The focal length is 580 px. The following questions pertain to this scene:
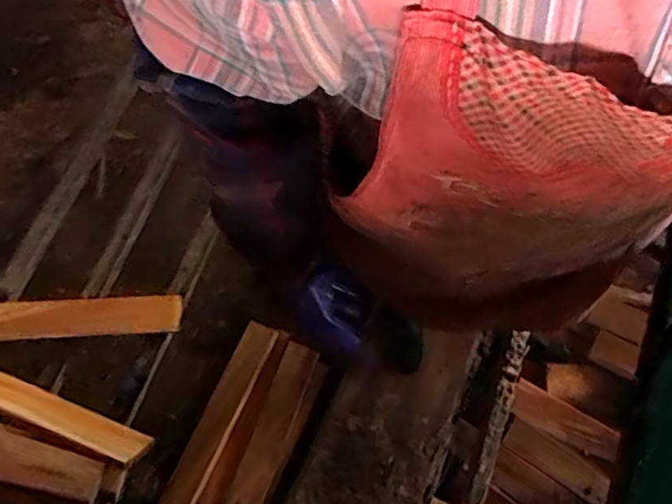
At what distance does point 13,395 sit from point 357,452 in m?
0.689

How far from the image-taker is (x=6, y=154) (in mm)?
1615

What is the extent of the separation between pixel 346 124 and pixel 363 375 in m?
0.967

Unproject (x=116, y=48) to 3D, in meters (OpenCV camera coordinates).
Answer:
(-0.600, -0.570, 1.676)

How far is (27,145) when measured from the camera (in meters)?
1.621

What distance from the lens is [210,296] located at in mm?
1473

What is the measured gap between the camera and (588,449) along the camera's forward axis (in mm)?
1213

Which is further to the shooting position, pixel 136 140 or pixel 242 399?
pixel 136 140

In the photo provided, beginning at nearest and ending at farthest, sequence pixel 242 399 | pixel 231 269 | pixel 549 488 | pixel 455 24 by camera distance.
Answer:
pixel 455 24 < pixel 549 488 < pixel 242 399 < pixel 231 269

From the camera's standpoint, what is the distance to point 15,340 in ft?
4.155

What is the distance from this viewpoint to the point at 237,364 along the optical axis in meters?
1.363

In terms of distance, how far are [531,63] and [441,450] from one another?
1176 mm

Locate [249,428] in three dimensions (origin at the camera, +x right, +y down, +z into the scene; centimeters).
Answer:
(-18.4, 38.8, 132.4)

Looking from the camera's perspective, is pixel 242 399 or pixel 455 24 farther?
pixel 242 399

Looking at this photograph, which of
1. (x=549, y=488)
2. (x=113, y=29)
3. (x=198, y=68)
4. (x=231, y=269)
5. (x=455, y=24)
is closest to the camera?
(x=455, y=24)

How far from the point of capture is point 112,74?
5.492 feet

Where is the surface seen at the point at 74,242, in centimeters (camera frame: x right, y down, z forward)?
(-59.5, -2.4, 141.6)

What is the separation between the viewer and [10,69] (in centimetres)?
166.7

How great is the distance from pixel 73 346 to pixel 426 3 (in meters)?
1.239

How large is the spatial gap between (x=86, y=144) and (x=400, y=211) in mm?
1217

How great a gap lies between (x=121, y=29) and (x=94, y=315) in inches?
34.26

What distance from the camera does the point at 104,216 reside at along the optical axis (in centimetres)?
148.2
